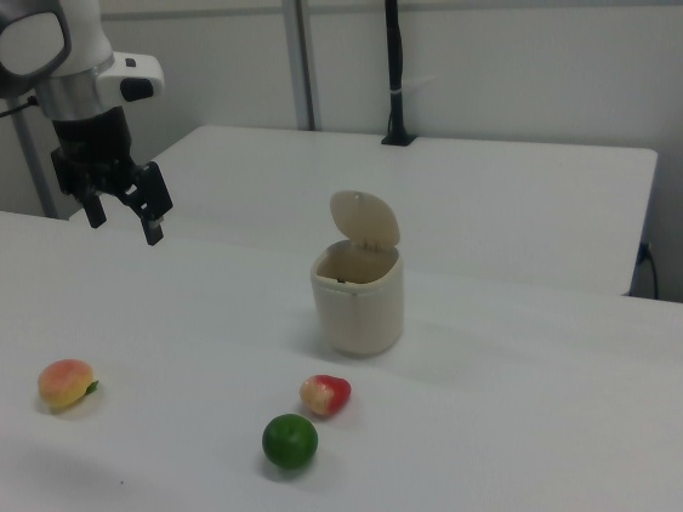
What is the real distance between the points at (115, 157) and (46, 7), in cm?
17.9
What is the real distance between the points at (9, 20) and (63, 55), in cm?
6.8
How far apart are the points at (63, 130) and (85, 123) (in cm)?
2.4
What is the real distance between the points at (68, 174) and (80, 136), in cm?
11.1
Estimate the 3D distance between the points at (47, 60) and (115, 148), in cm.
14.1
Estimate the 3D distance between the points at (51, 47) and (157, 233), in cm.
24.9
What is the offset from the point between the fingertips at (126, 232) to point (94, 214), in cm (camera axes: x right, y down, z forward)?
-4.1, -2.3, 0.6
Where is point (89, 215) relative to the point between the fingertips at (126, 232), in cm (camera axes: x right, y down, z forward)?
-4.5, -2.1, 0.0
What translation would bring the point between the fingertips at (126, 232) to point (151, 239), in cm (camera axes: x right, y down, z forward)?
3.6, 1.1, -3.5
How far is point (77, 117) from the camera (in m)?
0.745
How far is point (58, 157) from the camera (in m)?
0.846
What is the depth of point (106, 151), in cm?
78.1
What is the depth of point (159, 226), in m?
0.850
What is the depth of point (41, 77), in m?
0.670
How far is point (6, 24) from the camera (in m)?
0.619
